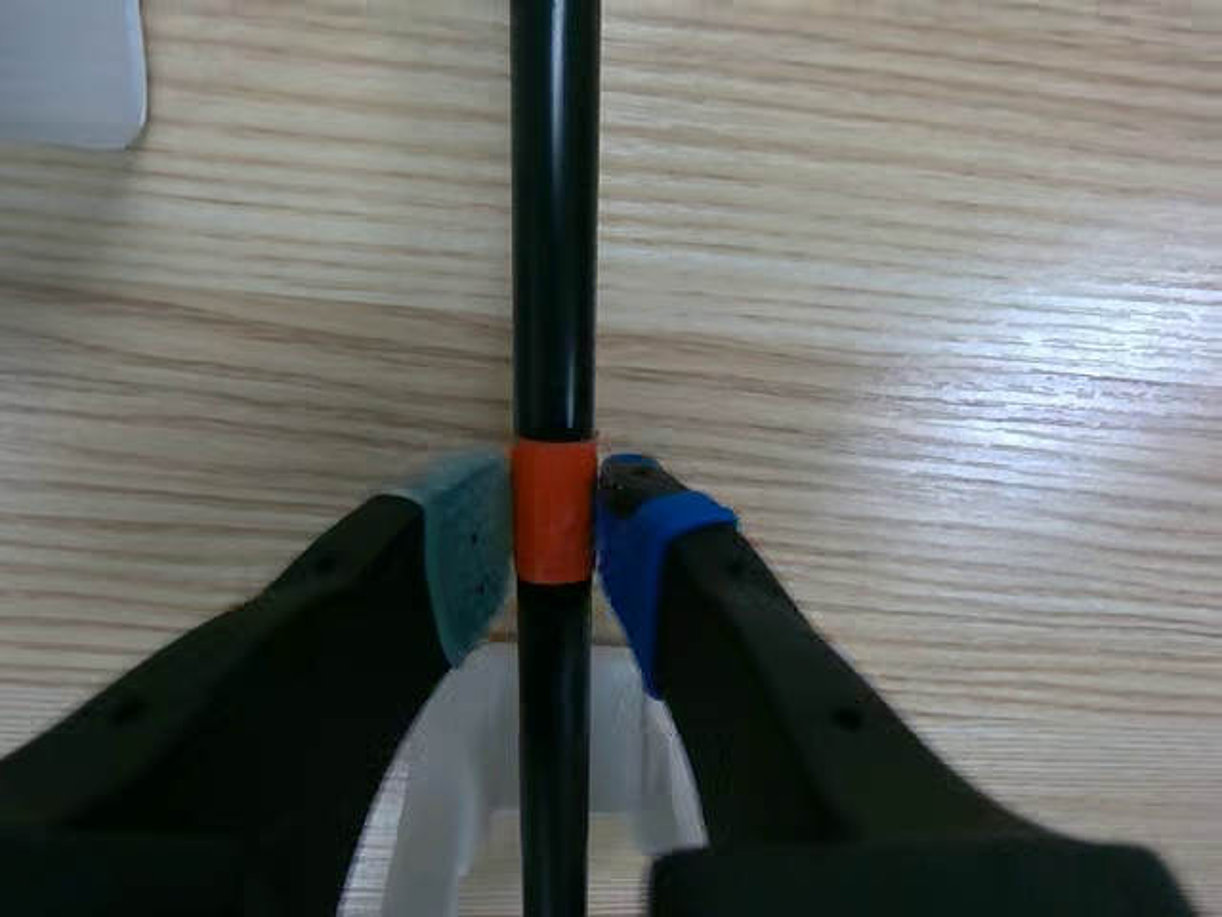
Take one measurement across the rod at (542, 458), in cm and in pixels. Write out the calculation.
Real size: about 1.3 cm
Endpoints: (512, 458), (596, 458)
Size in the image = 596 - 512 = 84 px
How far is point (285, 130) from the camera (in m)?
0.115
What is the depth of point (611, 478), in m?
0.112
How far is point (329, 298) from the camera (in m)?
0.125
